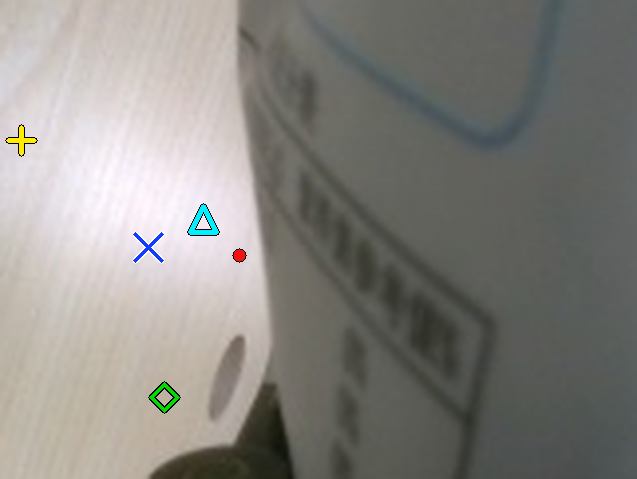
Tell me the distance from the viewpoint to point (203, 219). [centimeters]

39.2 cm

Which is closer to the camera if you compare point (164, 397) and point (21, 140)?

point (21, 140)

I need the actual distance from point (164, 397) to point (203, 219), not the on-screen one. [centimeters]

8.3 cm

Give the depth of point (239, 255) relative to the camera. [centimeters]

45.6 cm

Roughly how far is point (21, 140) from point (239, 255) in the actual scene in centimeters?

22.8 cm

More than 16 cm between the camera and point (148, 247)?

yes

